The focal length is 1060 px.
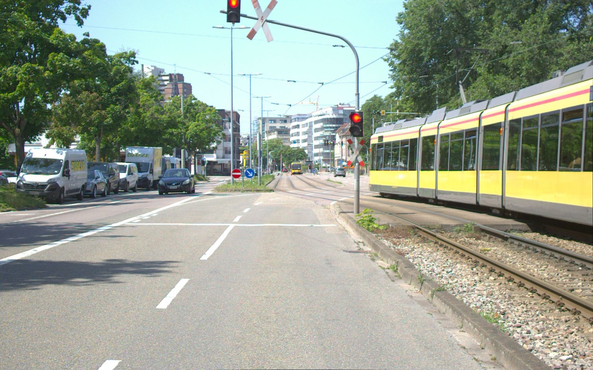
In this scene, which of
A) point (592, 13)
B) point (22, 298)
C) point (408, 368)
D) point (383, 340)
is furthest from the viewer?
point (592, 13)

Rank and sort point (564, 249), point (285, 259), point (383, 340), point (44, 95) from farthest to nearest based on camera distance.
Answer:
point (44, 95)
point (564, 249)
point (285, 259)
point (383, 340)

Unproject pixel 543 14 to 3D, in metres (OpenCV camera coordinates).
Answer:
(17.29, -11.50, 73.46)

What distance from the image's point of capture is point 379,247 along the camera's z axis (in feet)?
67.6

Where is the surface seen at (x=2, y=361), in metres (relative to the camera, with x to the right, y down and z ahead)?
(-2.25, 1.39, 8.18)

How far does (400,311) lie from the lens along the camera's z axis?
456 inches

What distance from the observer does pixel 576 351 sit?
29.0 feet

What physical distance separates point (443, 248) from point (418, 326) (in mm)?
9916

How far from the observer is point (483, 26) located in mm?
74781

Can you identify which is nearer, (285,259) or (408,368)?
(408,368)

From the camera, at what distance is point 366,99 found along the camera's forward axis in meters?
30.9

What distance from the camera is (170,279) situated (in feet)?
47.0

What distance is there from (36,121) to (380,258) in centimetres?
3794

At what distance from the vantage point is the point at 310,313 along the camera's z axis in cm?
1118

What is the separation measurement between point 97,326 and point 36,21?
136 feet

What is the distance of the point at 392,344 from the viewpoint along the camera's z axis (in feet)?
30.4

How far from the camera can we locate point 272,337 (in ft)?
31.3

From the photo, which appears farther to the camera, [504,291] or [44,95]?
[44,95]

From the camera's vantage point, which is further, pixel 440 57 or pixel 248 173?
pixel 440 57

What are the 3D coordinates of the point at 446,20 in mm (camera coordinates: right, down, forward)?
(10606, -11173, 73787)

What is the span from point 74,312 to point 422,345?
3.81 m

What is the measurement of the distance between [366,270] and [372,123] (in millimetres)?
14929

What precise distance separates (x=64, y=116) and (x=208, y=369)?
5616 centimetres
